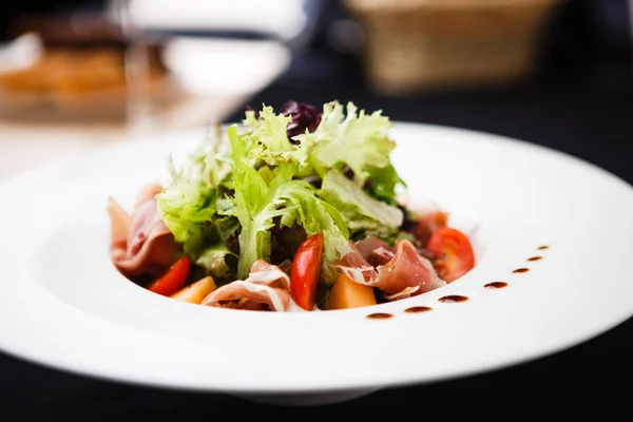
* **the salad actual length:** 149 mm.
* **the cherry tomato half at (x=306, y=271) maximum length:** 30 mm.
* **the frisee lettuce at (x=280, y=205) measured width:** 50 mm.
* **distance between the cherry tomato half at (x=306, y=271) and the salad at (x=288, y=218):** 28 mm.
* **the cherry tomato half at (x=306, y=271) observed depth:** 473 mm.
